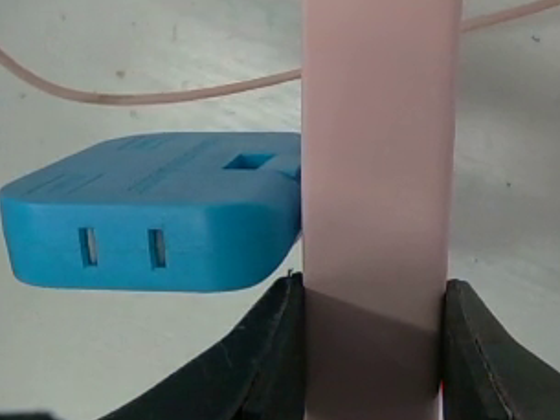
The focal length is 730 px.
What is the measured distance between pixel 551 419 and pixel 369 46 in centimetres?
7.0

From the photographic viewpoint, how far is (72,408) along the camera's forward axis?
0.347 meters

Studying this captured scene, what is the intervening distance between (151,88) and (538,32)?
14.7 cm

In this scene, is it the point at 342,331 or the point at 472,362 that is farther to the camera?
the point at 342,331

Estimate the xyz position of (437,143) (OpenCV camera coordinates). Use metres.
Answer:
(0.027, -0.011, 0.123)

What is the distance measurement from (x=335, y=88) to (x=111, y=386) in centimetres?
24.7

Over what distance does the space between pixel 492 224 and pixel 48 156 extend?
18.6 centimetres

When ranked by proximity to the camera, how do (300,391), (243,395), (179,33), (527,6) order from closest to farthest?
(243,395) < (300,391) < (527,6) < (179,33)

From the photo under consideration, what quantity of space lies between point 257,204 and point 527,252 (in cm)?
14.1

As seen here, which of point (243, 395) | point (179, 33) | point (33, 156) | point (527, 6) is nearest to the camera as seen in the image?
point (243, 395)

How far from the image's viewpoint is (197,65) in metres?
0.276

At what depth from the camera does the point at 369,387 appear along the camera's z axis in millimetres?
138

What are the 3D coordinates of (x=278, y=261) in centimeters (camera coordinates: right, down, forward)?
(0.0, 0.9, 13.4)

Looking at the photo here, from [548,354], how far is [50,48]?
226 mm

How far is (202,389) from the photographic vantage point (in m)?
0.091

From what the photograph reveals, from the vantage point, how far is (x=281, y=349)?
0.105 meters

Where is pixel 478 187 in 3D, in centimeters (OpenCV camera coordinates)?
(6.8, -0.8, 24.1)

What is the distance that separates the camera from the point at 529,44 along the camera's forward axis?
0.733 ft

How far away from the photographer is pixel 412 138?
0.406 feet

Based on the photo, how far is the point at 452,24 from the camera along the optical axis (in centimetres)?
11.8

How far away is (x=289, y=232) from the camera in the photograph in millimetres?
135

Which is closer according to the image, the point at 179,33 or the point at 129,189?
the point at 129,189

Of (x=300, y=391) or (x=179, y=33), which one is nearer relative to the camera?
(x=300, y=391)
